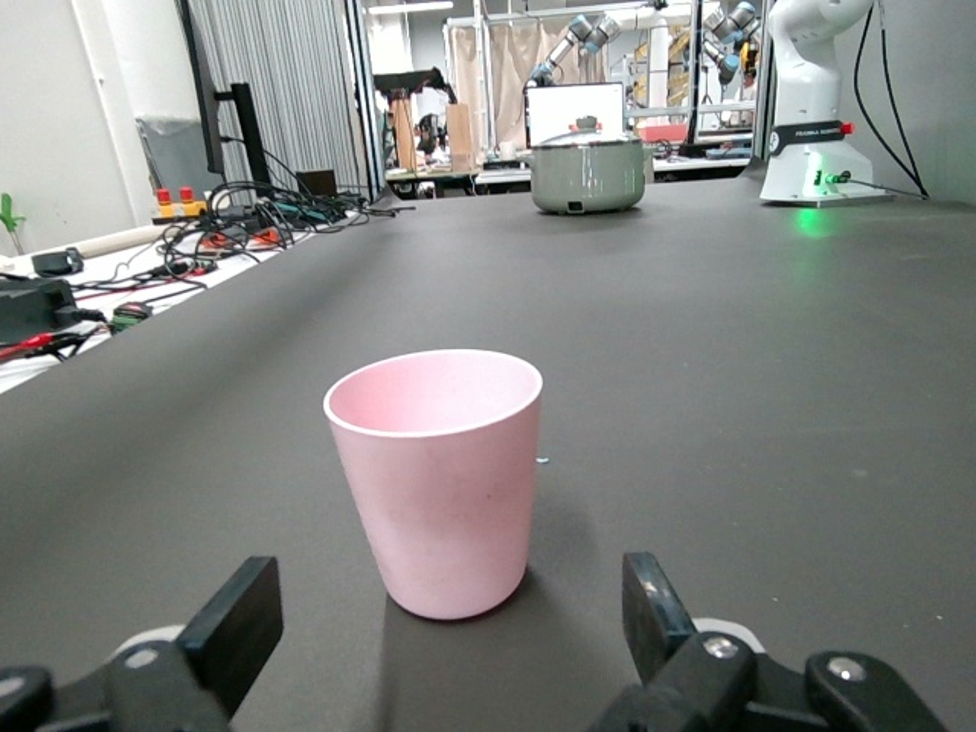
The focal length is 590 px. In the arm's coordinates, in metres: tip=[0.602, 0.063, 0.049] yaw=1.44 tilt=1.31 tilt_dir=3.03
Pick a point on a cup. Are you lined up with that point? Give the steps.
Cup: at (438, 478)
Going straight down, the gripper lands at: (472, 710)
Gap right in the image ≈ -0.004 m
Gap up in the image ≈ 0.026 m
Image right, in the arm's axes = (cos(yaw), sin(yaw)) = (cos(1.44), sin(1.44)) = (0.130, 0.991)
Image up, in the arm's axes = (-sin(yaw), cos(yaw)) = (-0.991, 0.130)
Move = gap right × image right + gap up × image up = -0.004 × (0.130, 0.991) + 0.026 × (-0.991, 0.130) = (-0.026, -0.001) m
Target = tip + move = (0.602, 0.063) + (-0.026, -0.001) = (0.576, 0.062) m
Distance to move = √((-0.026)² + (-0.001)²) = 0.026 m
Lined up (within 0.02 m)? 0.026 ≥ 0.02, so no
